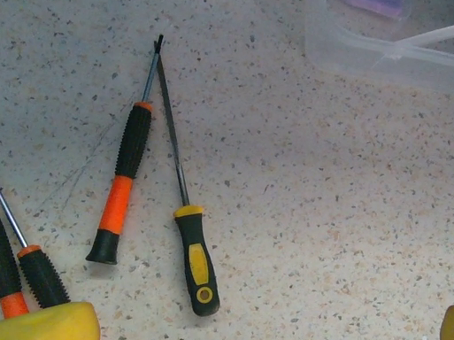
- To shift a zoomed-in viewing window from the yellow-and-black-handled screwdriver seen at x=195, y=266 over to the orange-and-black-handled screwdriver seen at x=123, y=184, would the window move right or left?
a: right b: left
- b: left
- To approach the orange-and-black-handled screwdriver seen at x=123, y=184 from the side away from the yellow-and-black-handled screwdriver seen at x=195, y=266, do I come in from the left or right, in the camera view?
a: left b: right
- a: left
